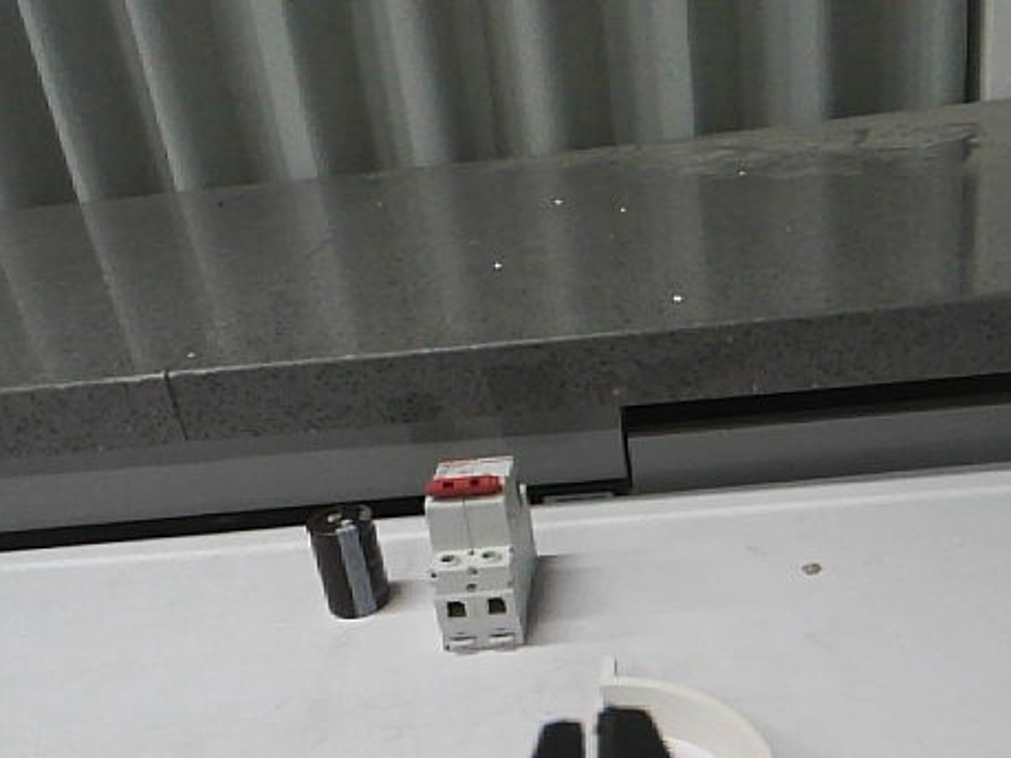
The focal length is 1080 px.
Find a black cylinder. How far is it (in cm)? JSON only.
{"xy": [346, 565], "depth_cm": 49.9}
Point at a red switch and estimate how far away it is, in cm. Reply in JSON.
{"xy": [479, 565], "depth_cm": 45.7}
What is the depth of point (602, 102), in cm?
107.2
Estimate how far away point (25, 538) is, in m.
0.631
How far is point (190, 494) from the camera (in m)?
0.607
